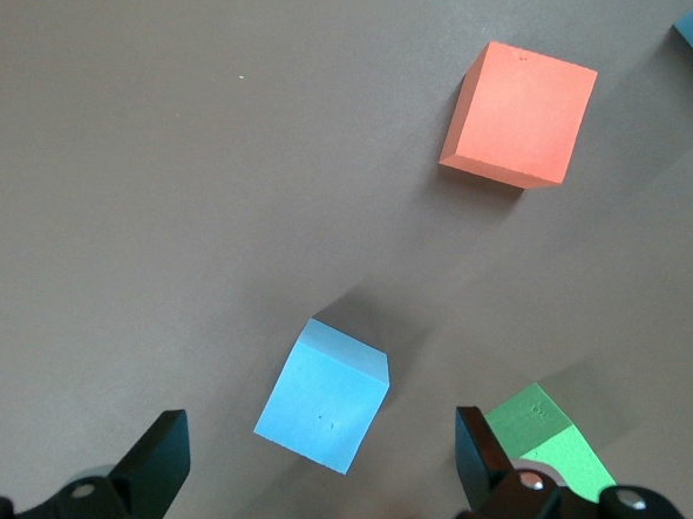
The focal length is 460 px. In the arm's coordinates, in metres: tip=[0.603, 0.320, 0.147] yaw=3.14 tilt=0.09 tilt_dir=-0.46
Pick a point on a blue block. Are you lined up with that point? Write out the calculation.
Blue block: pixel (332, 384)
Going straight down, the gripper lands at: (351, 321)
Error right in the picture ≈ -0.007 m
Error up in the picture ≈ -0.023 m
Picture right, in the arm's axes = (cos(yaw), sin(yaw)) = (cos(3.14), sin(3.14)) = (-1.000, 0.002)
Picture up, in the arm's axes = (-sin(yaw), cos(yaw)) = (-0.002, -1.000)
Move = error right · picture right + error up · picture up = -0.007 · (-1.000, 0.002) + (-0.023) · (-0.002, -1.000) = (0.007, 0.023) m
Target = tip + move = (0.603, 0.320) + (0.007, 0.023) = (0.610, 0.343) m
Length of the move = √(0.007² + 0.023²) = 0.024 m
Lined up (within 0.02 m)? 0.024 ≥ 0.02, so no
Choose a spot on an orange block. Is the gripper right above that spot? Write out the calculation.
Orange block: pixel (522, 102)
Going straight down, the gripper lands at: (351, 321)
Error right in the picture ≈ 0.096 m
Error up in the picture ≈ 0.131 m
Picture right, in the arm's axes = (cos(yaw), sin(yaw)) = (cos(3.14), sin(3.14)) = (-1.000, 0.002)
Picture up, in the arm's axes = (-sin(yaw), cos(yaw)) = (-0.002, -1.000)
Move = error right · picture right + error up · picture up = 0.096 · (-1.000, 0.002) + 0.131 · (-0.002, -1.000) = (-0.096, -0.131) m
Target = tip + move = (0.603, 0.320) + (-0.096, -0.131) = (0.507, 0.189) m
Length of the move = √((-0.096)² + (-0.131)²) = 0.162 m
Lined up (within 0.02 m)? 0.162 ≥ 0.02, so no
